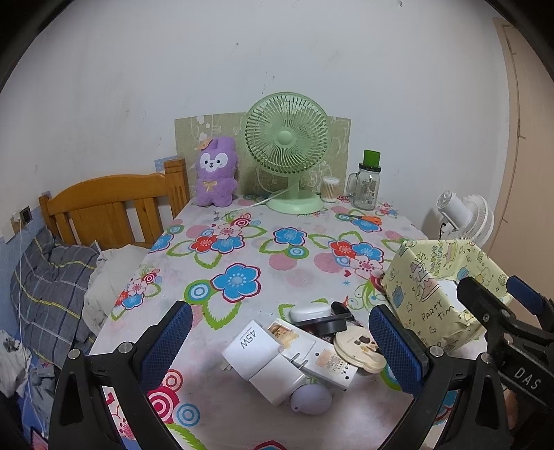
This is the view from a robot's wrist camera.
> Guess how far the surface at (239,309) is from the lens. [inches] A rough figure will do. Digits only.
12
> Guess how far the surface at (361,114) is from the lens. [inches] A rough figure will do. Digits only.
23
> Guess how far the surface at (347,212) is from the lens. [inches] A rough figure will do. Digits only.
24
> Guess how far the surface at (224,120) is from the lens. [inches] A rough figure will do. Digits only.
23
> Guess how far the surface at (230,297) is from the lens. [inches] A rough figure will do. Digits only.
12
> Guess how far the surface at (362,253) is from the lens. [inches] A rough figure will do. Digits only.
17
